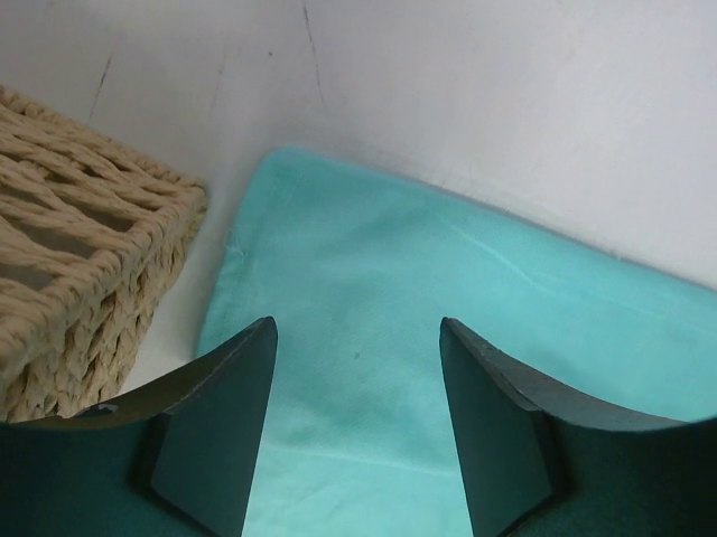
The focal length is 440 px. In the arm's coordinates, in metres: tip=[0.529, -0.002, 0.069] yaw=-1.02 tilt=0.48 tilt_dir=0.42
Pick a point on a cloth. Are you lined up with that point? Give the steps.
Cloth: pixel (356, 256)
Spot straight below the gripper: (349, 267)
Offset right in the image: about 0.003 m
Offset up in the image: about 0.005 m
Image right, in the arm's axes = (cos(yaw), sin(yaw)) = (cos(-1.02), sin(-1.02)) = (0.523, -0.852)
Image up, in the arm's axes = (-sin(yaw), cos(yaw)) = (0.852, 0.523)
Move = offset right * image right + offset up * image up = 0.003 * (0.523, -0.852) + 0.005 * (0.852, 0.523) = (0.006, 0.000) m
New position = tip + move = (0.529, -0.002) + (0.006, 0.000) = (0.535, -0.002) m
Distance to move = sqrt(0.006^2 + 0.000^2) = 0.006 m
Lined up (within 0.02 m)? 0.006 < 0.02, so yes
